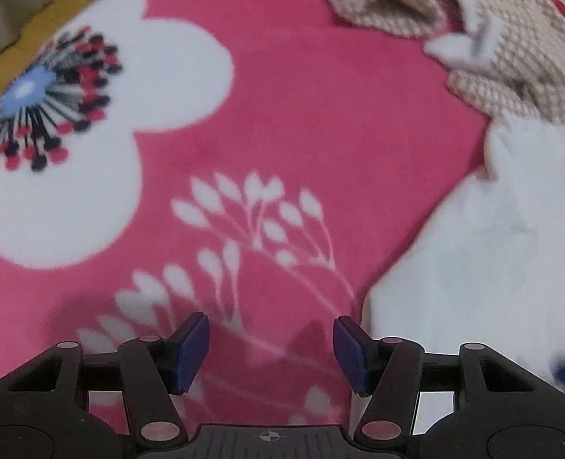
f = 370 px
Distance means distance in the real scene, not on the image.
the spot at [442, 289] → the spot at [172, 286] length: 150 millimeters
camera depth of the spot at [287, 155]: 214 millimeters
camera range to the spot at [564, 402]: 54 millimeters
